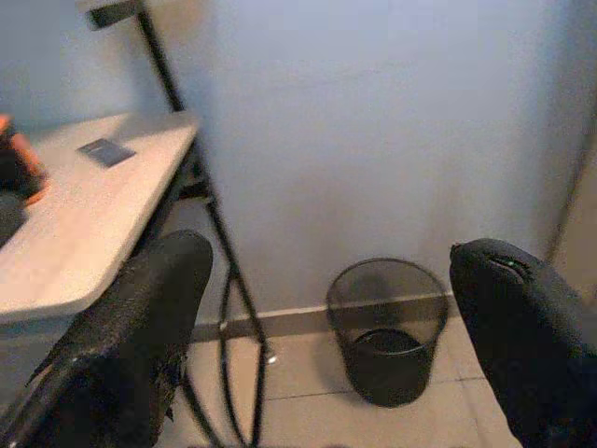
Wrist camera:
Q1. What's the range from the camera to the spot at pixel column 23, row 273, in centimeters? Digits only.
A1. 35.8

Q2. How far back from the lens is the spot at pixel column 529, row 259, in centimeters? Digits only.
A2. 7.9

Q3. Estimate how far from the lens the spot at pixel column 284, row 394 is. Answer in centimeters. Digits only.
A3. 95.1

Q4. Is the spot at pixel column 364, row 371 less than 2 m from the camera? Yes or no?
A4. Yes.

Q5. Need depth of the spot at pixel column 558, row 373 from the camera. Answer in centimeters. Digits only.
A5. 6.3

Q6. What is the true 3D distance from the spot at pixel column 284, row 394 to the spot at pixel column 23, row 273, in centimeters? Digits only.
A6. 73.4

